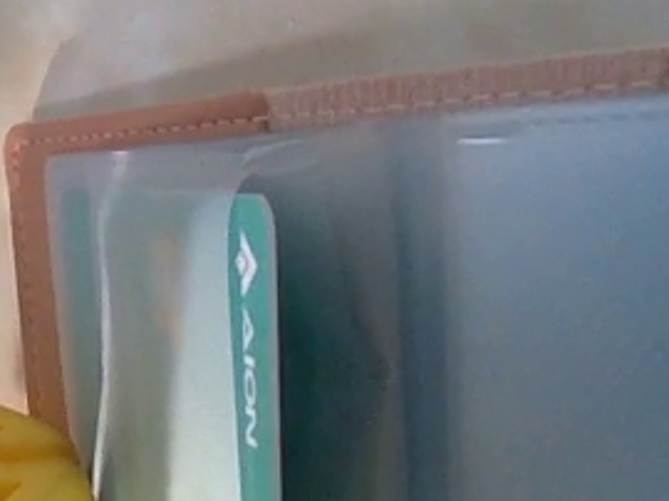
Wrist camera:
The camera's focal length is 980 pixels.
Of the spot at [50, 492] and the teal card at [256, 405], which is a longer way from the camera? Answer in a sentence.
It's the spot at [50, 492].
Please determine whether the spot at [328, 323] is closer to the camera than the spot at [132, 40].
Yes.
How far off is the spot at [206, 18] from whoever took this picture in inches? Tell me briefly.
Depth: 5.1 inches.
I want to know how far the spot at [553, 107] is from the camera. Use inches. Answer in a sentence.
It's 4.1 inches away.
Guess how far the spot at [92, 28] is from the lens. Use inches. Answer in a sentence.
That's 5.6 inches.
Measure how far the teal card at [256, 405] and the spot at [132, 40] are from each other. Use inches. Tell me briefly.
Looks like 2.5 inches.
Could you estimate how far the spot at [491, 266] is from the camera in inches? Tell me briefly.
Roughly 4.2 inches from the viewpoint.
